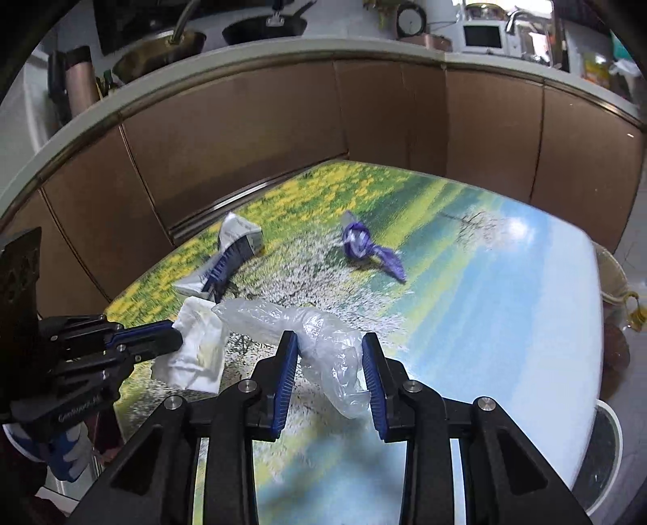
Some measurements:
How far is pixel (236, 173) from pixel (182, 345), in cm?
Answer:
Straight line: 51.8 centimeters.
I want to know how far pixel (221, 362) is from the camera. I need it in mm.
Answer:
I'd say 157 millimeters.
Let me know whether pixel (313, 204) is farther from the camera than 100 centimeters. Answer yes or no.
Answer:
no
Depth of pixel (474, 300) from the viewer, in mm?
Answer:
208 millimeters or so.
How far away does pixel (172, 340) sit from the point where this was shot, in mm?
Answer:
That's 147 millimeters.
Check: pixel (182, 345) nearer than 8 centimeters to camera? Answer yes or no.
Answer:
no
